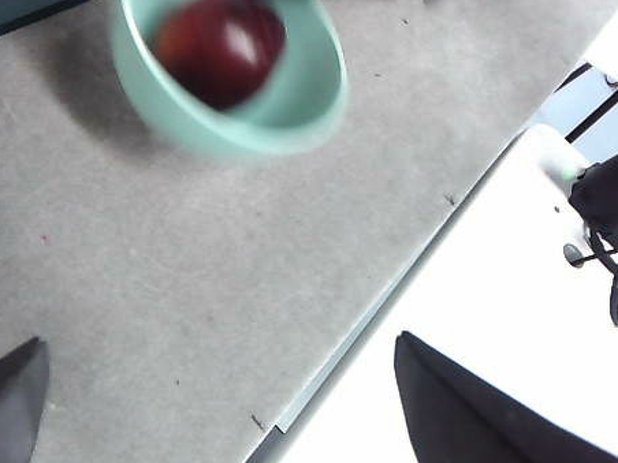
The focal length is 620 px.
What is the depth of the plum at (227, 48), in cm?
31.0
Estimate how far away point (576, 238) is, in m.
0.47
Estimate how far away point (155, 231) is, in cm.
33.6
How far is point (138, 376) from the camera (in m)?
0.30
